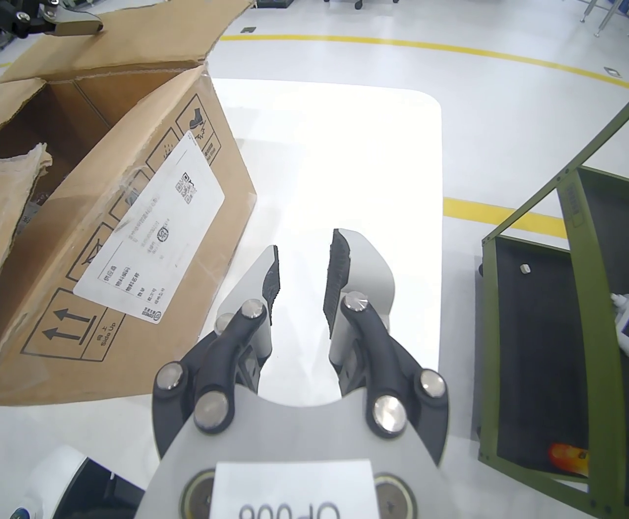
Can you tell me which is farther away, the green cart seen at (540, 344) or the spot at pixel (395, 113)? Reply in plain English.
The green cart seen at (540, 344), I'd say.
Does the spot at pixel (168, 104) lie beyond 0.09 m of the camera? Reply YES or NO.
YES
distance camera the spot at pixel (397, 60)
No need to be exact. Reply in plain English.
1.56 m or so.
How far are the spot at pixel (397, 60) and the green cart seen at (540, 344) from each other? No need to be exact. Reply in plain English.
Around 1.85 m, point to point.
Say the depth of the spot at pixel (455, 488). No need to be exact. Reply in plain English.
Depth: 0.59 m.
